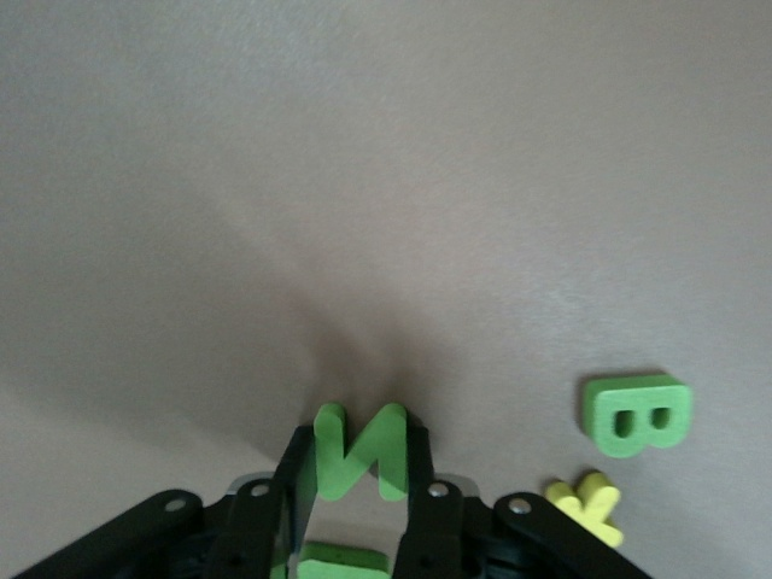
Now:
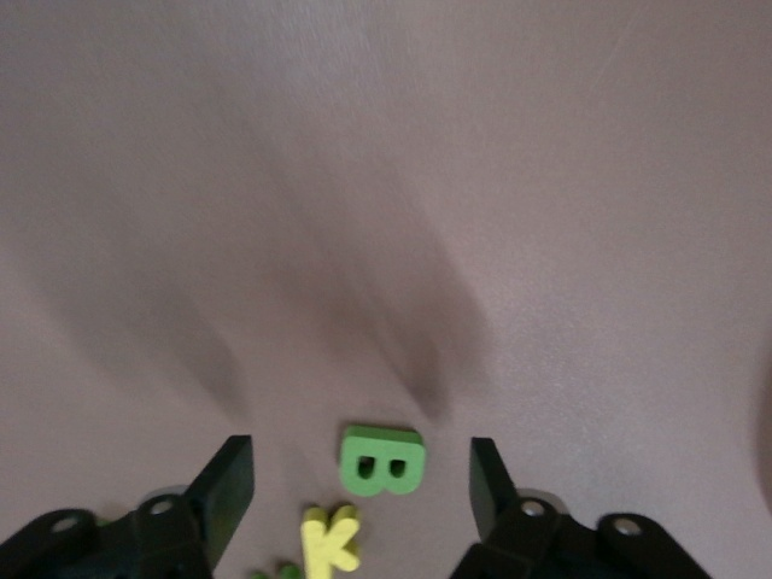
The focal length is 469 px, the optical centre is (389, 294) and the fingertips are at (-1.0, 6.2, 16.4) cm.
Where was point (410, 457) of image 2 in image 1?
[673, 401]
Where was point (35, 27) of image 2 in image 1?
out of view
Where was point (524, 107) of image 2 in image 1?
out of view
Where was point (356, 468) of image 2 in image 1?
[613, 427]
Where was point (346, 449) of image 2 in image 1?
[599, 407]
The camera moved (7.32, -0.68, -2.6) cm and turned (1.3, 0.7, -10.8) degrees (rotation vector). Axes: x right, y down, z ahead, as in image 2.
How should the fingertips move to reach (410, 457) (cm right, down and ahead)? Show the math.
Same point in image 1: (673, 401)
Lens distortion: small
Corrected for the turn = (673, 401) rotated by (-1.3, -0.7, 10.8) degrees = (641, 462)
Parallax in x = 641 - 410 = 231 px
Pixels from centre = 641 - 389 = 252 px
Depth = (focal length * move right - pixels from centre * move ahead) / parallax = (469 * 7.32 - 252 * (-2.6)) / 231 = (3433.08 - (-655.2)) / 231 = 4088.28 / 231 = 17.7 cm
Right of the camera = (x - centre x) * depth / focal length = (410 - 389) * 17.7 / 469 = 0.8 cm
Down from the camera = (y - centre y) * depth / focal length = (457 - 294) * 17.7 / 469 = 6.2 cm
Offset = (right, down, depth) - fingertips = (0.8, 6.2, 17.7) - (-1.0, 6.2, 16.4) = (1.8, 0.0, 1.3) cm
Between the fingers? maybe
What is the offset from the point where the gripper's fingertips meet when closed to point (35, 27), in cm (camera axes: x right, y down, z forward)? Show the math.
Same point in image 1: out of view, so can't triangulate
Depth ~ 15.4 cm
Right of the camera = (x - centre x) * depth / focal length = (35 - 389) * 15.4 / 469 = -11.6 cm
Down from the camera = (y - centre y) * depth / focal length = (27 - 294) * 15.4 / 469 = -8.8 cm
Offset = (right, down, depth) - fingertips = (-11.6, -8.8, 15.4) - (-1.0, 6.2, 16.4) = (-10.6, -15.0, -1.0) cm
Between the fingers? no
